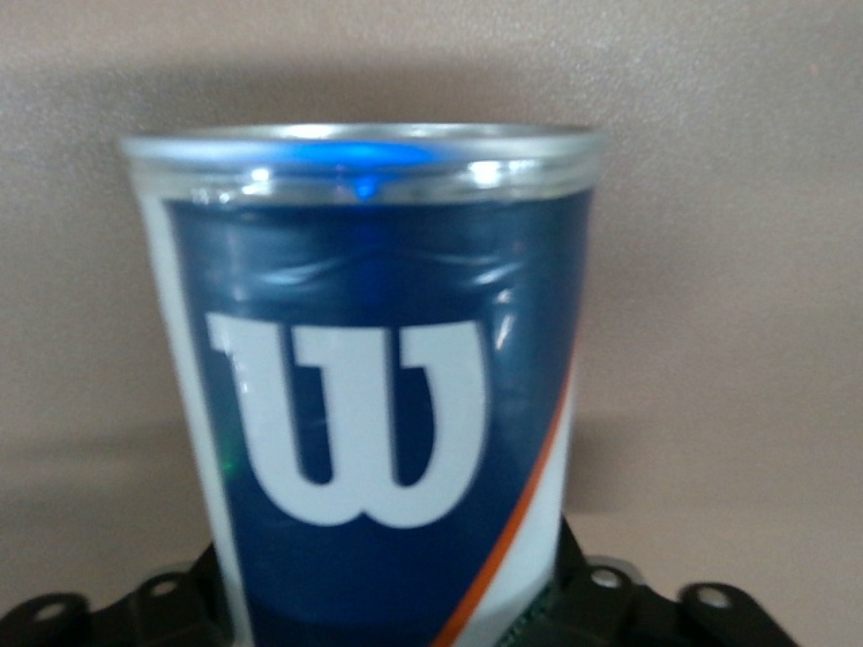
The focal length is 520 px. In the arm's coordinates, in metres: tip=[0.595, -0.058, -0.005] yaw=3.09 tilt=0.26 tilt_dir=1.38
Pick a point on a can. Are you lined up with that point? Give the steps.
Can: pixel (384, 405)
Going straight down, the gripper lands at: (401, 504)
Offset right in the picture ≈ 0.003 m
Offset up in the picture ≈ 0.064 m
Picture right, in the arm's axes = (cos(yaw), sin(yaw)) = (cos(3.09), sin(3.09)) = (-0.999, 0.052)
Picture up, in the arm's axes = (-sin(yaw), cos(yaw)) = (-0.052, -0.999)
Move = offset right · picture right + offset up · picture up = 0.003 · (-0.999, 0.052) + 0.064 · (-0.052, -0.999) = (-0.006, -0.064) m
New position = tip + move = (0.595, -0.058) + (-0.006, -0.064) = (0.589, -0.122) m
Distance to move = √((-0.006)² + (-0.064)²) = 0.064 m
Lined up (within 0.02 m)? 0.064 ≥ 0.02, so no
